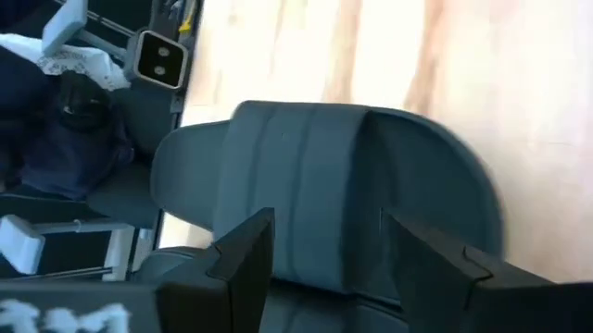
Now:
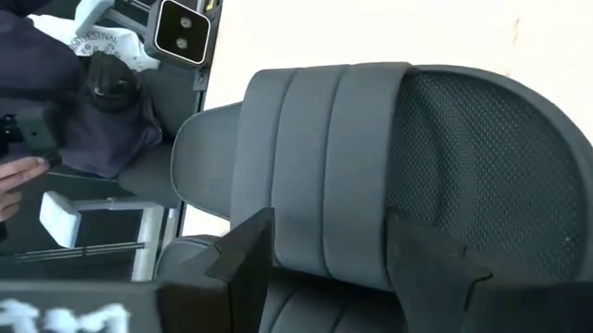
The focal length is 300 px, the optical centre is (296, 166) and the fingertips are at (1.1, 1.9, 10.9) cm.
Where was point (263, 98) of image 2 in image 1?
[248, 123]
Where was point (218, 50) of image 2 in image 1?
[194, 77]
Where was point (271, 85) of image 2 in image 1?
[256, 113]
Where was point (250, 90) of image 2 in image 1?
[236, 116]
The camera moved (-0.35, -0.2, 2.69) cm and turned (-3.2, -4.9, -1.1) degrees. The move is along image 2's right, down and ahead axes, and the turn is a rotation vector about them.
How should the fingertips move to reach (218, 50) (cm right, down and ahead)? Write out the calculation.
In image 1: (194, 77)
Lens distortion: small
With the camera's turn undone = (194, 77) rotated by (3.2, 4.9, 1.1) degrees = (222, 59)
Disparity in y = 59 - 50 = 9 px, too small to triangulate
Estimated depth ~ 26.8 cm
Right of the camera ~ -7.1 cm
Down from the camera ~ -10.5 cm
Offset = (right, down, depth) - fingertips = (-7.1, -10.5, 26.8) - (1.1, 1.9, 10.9) = (-8.2, -12.4, 15.9) cm
If I closed now, would that point be between the fingertips? no
